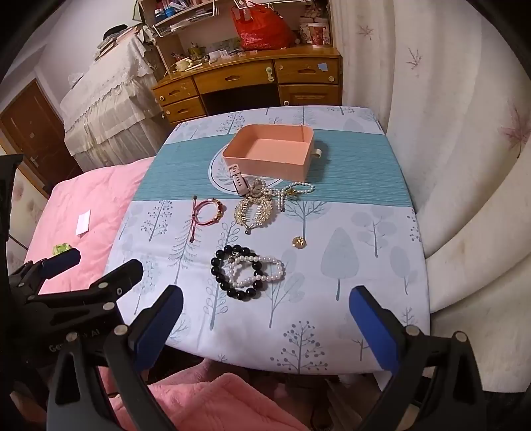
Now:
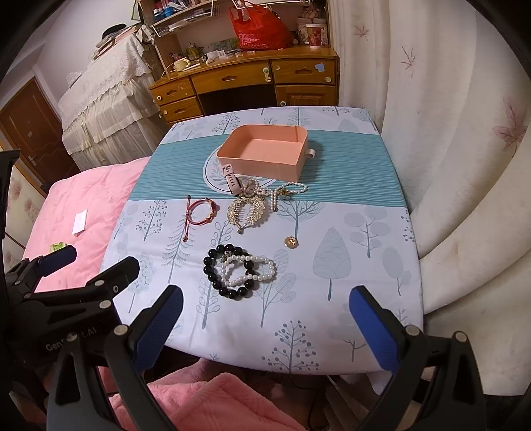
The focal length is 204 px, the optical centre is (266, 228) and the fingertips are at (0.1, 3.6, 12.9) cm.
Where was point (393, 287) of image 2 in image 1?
[400, 286]
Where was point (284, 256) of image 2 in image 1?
[292, 256]
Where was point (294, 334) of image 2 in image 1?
[302, 334]
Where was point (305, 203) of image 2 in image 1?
[312, 202]
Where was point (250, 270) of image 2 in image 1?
[258, 270]
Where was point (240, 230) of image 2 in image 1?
[248, 231]
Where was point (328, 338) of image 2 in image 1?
[337, 338]
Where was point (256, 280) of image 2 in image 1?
[265, 281]
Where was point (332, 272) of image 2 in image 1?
[340, 271]
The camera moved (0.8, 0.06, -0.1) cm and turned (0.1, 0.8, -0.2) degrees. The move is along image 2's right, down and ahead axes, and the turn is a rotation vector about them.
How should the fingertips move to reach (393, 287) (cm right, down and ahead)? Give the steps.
In image 1: (400, 286)
Lens distortion: too large to triangulate
Depth by eye ≈ 25.8 cm
Right of the camera ≈ 19.5 cm
Down from the camera ≈ 9.0 cm
From the fingertips = (right, down, depth) − fingertips = (19.5, 9.0, 25.8) − (0.1, 3.6, 12.9) = (19.4, 5.4, 12.9) cm
Between the fingers? no
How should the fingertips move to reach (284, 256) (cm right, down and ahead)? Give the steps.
In image 1: (292, 256)
Lens distortion: small
Corrected for the turn = (292, 256) rotated by (-0.1, -0.8, 0.2) degrees = (289, 256)
Disparity in x = 289 − 284 = 5 px, too small to triangulate
Depth by eye ≈ 31.5 cm
Right of the camera = (x − centre x) × depth / focal length = (284 − 266) × 31.5 / 204 = 2.8 cm
Down from the camera = (y − centre y) × depth / focal length = (256 − 228) × 31.5 / 204 = 4.3 cm
From the fingertips = (right, down, depth) − fingertips = (2.8, 4.3, 31.5) − (0.1, 3.6, 12.9) = (2.7, 0.7, 18.6) cm
Between the fingers? no
